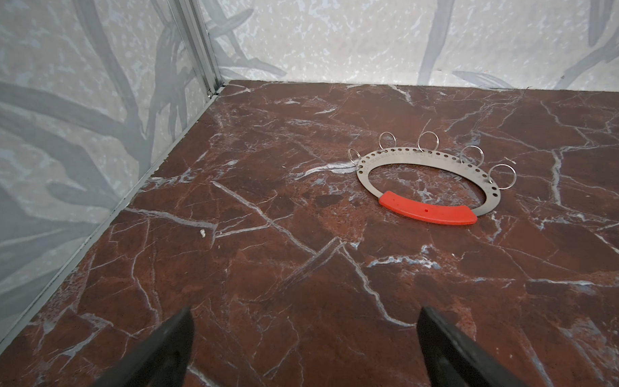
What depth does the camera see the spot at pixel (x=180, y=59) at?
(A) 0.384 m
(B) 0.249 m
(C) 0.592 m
A

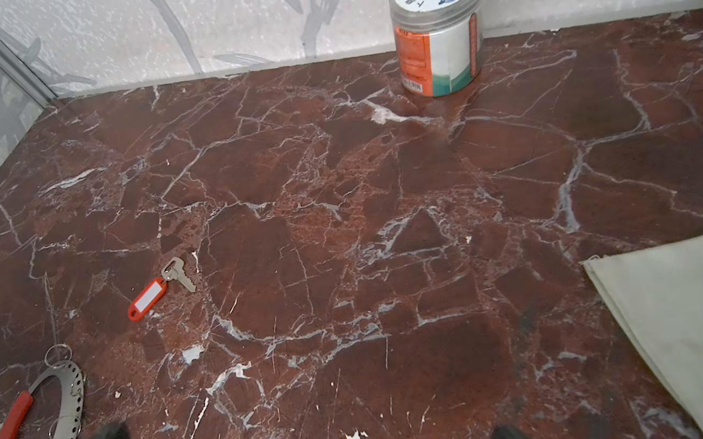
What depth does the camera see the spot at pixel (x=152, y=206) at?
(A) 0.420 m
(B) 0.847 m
A

